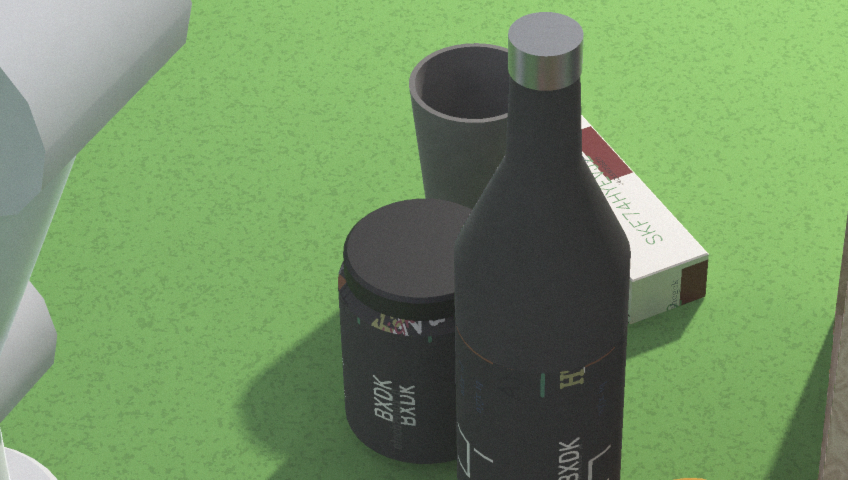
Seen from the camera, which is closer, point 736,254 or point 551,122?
point 551,122

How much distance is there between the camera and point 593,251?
1.00 meters

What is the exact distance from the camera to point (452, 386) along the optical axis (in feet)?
3.79

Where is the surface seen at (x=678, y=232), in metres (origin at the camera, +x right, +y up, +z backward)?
(0.135, 0.004, -1.275)

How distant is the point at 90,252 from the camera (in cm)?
132.0

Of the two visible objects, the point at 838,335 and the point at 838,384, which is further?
the point at 838,335

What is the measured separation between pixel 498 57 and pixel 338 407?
20.5 cm

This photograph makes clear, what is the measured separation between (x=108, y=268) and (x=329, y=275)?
121mm

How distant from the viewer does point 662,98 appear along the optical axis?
141.4cm

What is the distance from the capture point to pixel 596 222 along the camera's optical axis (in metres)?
1.00

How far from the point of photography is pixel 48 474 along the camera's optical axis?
114.7cm

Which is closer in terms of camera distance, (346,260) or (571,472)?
(571,472)

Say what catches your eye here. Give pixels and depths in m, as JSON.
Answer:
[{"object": "bottle", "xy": [541, 286], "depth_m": 0.999}]

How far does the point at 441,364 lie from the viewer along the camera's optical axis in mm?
1142

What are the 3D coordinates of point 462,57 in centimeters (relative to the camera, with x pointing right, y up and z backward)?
(2.0, 9.7, -127.2)

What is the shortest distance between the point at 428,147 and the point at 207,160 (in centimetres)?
18.2

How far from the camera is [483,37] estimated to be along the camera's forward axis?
146.4cm

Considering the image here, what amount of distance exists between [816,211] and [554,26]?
1.363 feet
